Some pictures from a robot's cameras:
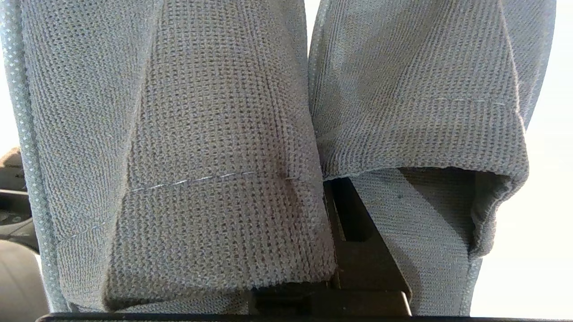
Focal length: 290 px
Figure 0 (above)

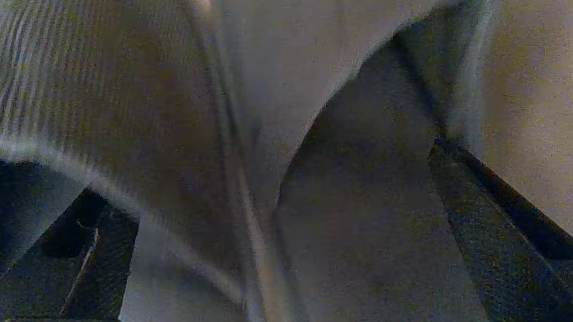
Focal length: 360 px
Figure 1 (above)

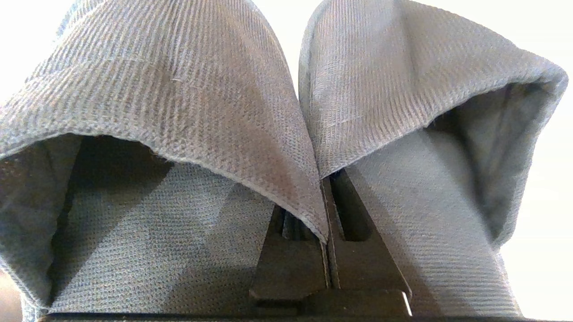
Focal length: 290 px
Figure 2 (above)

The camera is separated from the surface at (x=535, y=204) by 0.493 m.
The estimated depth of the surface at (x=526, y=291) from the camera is 0.549 m.
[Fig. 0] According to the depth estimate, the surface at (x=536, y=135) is 0.457 m from the camera.
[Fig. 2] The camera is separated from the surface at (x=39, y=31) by 0.405 m.
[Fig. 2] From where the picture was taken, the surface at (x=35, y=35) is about 0.407 m away.
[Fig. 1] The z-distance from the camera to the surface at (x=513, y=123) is 0.158 m.
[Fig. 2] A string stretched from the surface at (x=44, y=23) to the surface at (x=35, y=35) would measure 0.023 m.
